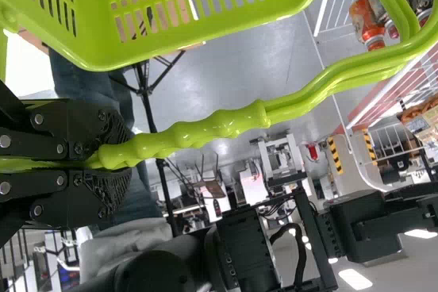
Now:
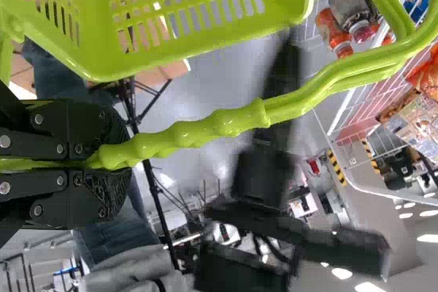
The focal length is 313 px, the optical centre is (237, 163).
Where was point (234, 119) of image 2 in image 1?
moved
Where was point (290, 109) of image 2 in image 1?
moved
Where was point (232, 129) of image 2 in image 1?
moved
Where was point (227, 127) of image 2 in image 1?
moved
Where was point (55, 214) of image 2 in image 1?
on the gripper
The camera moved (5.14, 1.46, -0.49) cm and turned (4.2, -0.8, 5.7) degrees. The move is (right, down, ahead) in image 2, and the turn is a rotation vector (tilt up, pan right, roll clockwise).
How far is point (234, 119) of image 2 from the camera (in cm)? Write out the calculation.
In image 1: it moved, so can't triangulate
Estimated depth ≈ 14.8 cm
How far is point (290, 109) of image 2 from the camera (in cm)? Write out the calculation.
In image 1: it moved, so can't triangulate
Estimated depth ≈ 15.0 cm
